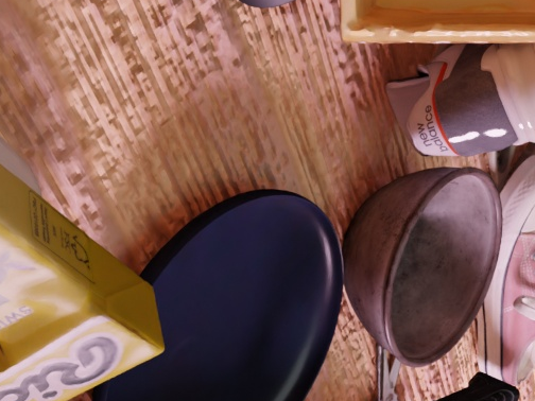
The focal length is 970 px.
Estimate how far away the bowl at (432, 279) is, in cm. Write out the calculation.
Opposite edges: (422, 170), (422, 365)
True size ≈ 13.9 cm
Size in the image = 365 − 170 = 195 px
Depth = focal length × true size ÷ size in the image = 970 × 13.9 ÷ 195 = 69.1 cm
